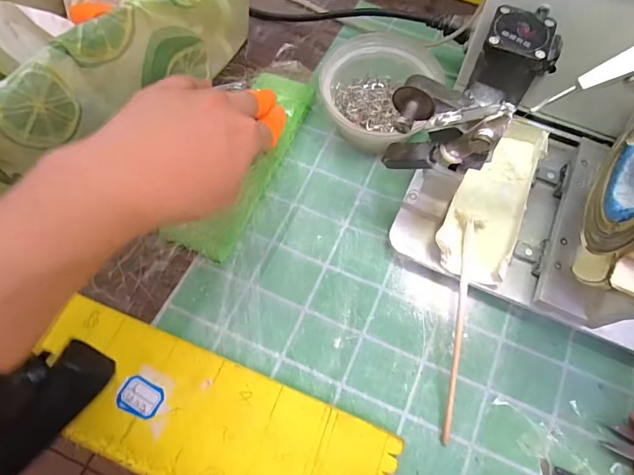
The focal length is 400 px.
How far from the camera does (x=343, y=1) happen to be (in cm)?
43.1

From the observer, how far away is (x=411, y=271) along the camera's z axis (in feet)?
1.030

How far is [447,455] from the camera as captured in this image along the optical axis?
0.264 m

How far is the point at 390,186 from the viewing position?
34.4cm

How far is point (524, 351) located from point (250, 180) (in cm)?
25.0

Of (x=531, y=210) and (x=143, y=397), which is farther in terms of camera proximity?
(x=531, y=210)

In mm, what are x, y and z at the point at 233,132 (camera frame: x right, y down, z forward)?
(-52, -66, 257)

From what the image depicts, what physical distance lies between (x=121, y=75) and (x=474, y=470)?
0.374m

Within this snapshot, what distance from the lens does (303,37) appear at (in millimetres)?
411

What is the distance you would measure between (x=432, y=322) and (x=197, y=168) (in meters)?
0.197

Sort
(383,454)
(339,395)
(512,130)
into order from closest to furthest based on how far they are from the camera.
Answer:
(383,454) < (339,395) < (512,130)

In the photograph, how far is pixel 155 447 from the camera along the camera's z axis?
0.874 feet

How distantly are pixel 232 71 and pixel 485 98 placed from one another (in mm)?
259

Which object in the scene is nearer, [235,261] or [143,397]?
[143,397]

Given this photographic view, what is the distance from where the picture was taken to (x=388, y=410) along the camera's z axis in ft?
0.909

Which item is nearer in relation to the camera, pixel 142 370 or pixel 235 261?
pixel 142 370

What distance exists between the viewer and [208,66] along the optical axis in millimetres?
374

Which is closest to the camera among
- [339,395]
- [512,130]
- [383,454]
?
[383,454]

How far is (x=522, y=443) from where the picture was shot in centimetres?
26.2

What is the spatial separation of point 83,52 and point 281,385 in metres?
0.256

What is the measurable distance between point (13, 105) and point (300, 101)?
0.204 metres

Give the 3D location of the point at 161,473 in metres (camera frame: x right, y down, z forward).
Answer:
(-0.096, 0.148, 0.260)

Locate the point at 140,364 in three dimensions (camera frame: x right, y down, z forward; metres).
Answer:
(-0.119, 0.086, 0.284)
